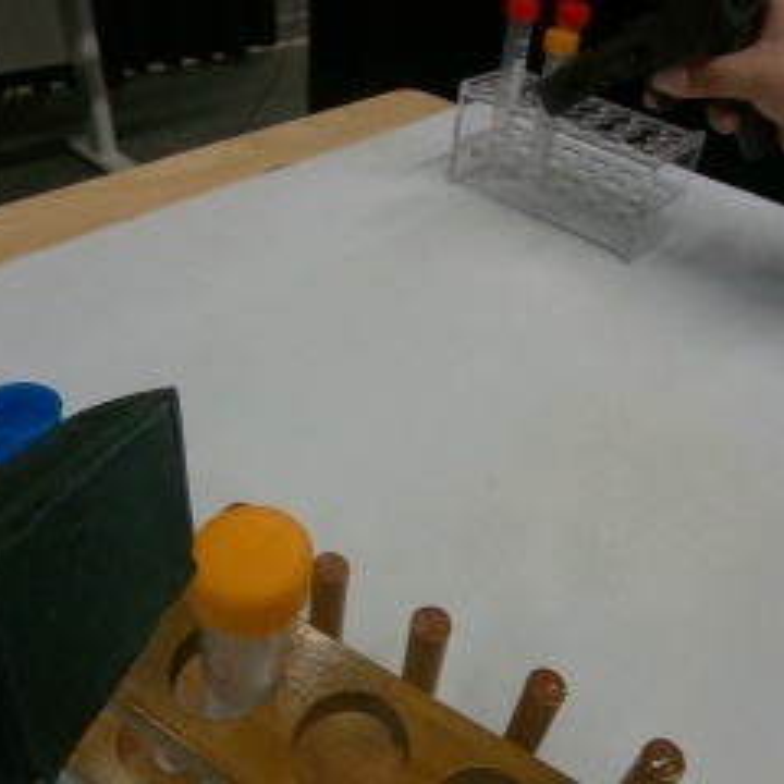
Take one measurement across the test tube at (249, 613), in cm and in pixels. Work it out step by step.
Physical size ≈ 1.8 cm
Endpoints: (192, 606), (296, 619)
Size in the image = √((296 − 192)² + (619 − 606)²) = 105 px
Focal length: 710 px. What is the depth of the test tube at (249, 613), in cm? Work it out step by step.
Distance from the camera = focal length × physical size / size in the image = 710 × 1.8 / 105 = 12.2 cm
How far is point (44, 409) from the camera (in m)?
0.15
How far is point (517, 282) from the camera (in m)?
0.44
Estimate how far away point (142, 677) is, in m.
0.14
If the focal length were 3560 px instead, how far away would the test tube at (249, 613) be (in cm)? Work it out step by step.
Distance from the camera = focal length × physical size / size in the image = 3560 × 1.8 / 105 = 61.0 cm
